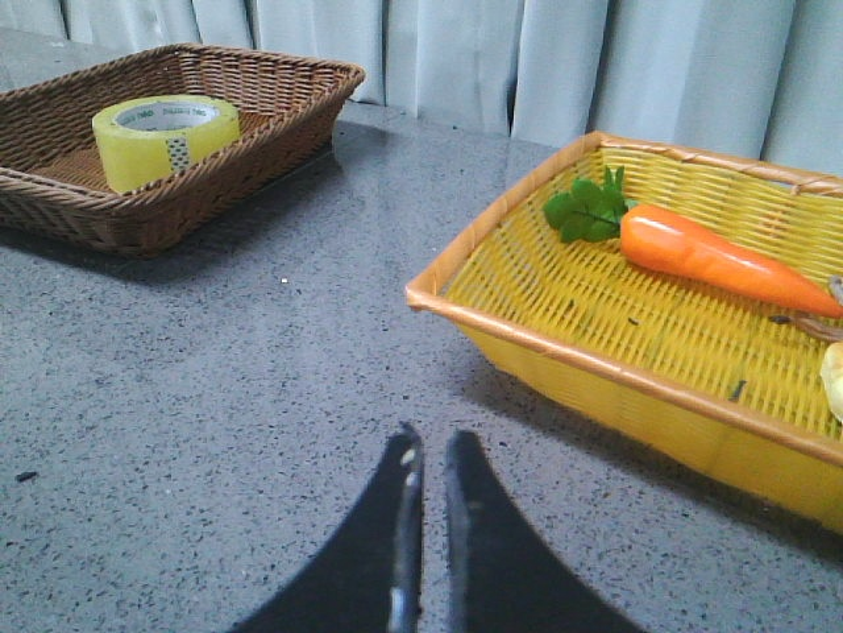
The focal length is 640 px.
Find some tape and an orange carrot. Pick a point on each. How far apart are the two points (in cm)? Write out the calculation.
Tape: pixel (150, 137), depth ≈ 47.0 cm
Orange carrot: pixel (660, 240), depth ≈ 42.8 cm
Offset across the image ≈ 36.3 cm
Depth offset = 47.0 - 42.8 = 4.2 cm
Straight-line distance = √(offset across the image² + depth offset²) = √(36.3² + 4.2²) = 36.5 cm
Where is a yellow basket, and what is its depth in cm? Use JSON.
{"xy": [680, 363], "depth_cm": 36.9}
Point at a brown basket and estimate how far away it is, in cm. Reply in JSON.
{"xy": [59, 135], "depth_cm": 56.5}
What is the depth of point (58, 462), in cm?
30.5
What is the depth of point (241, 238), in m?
0.486
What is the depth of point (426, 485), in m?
0.092
